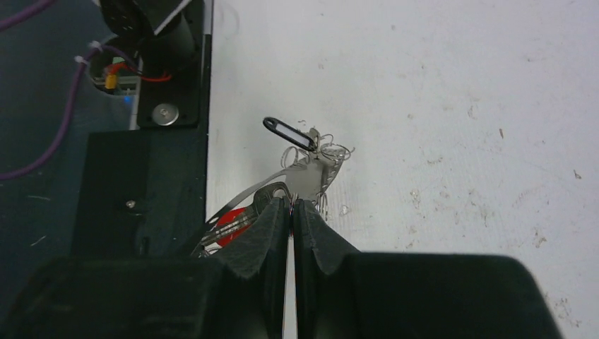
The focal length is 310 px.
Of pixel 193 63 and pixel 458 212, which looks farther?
pixel 193 63

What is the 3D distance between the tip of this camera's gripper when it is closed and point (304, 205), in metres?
0.019

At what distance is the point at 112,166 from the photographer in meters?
0.334

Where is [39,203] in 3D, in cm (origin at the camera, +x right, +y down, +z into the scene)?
(-27.4, 3.6, 32.2)

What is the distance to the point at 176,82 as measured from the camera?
0.368 metres

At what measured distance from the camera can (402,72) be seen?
1.276 ft

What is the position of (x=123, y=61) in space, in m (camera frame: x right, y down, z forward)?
(-0.210, -0.130, 0.367)

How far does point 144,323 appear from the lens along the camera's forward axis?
0.096 ft

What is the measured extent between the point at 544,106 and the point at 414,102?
0.541ft

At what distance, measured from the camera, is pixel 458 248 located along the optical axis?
31.6 cm

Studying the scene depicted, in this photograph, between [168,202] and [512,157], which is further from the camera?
[512,157]

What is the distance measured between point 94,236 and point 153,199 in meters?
0.067

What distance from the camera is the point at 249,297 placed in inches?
2.05

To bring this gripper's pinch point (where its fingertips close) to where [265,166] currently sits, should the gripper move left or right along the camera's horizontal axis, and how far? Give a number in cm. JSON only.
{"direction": "left", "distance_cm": 3.3}

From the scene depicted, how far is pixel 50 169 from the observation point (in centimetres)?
33.5

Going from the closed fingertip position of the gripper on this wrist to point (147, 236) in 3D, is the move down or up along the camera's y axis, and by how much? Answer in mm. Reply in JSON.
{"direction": "down", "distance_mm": 51}

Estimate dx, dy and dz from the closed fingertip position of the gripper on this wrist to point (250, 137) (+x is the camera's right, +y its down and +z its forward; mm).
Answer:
(-51, -55, 204)

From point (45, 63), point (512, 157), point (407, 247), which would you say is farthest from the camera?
point (45, 63)

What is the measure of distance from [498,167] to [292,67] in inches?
10.69

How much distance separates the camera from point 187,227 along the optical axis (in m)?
0.315

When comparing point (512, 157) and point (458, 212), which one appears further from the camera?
point (512, 157)

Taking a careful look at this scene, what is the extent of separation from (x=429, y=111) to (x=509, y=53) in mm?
154

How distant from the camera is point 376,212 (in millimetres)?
327

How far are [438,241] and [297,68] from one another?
0.259 meters

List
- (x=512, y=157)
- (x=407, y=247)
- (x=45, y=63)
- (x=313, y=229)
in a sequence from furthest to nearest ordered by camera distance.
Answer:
(x=45, y=63), (x=512, y=157), (x=407, y=247), (x=313, y=229)

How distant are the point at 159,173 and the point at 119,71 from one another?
0.461 ft

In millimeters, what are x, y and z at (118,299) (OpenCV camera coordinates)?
(-18, 13, 31)
